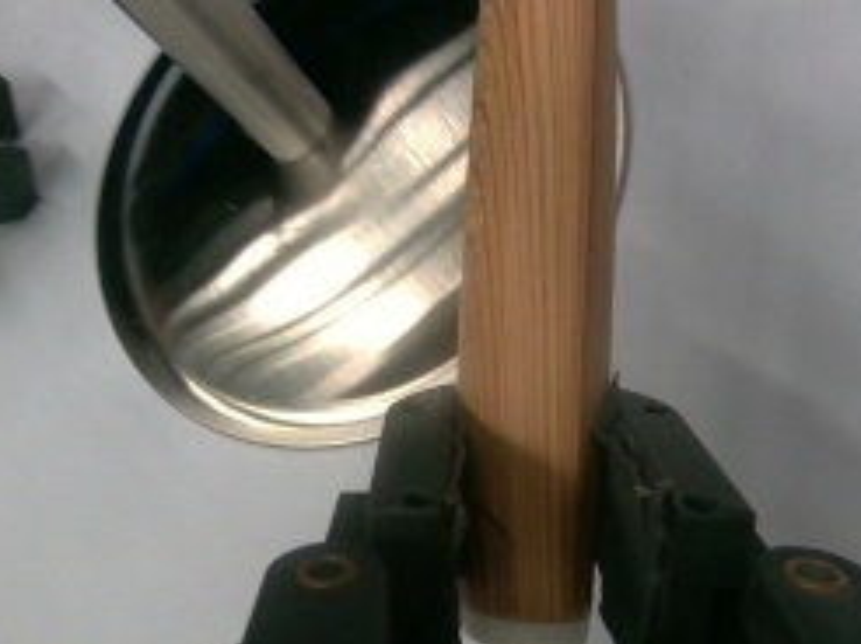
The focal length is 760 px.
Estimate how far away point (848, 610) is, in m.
0.067
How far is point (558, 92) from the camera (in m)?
0.095
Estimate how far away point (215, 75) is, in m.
0.152
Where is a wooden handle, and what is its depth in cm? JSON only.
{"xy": [540, 264], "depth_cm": 9.6}
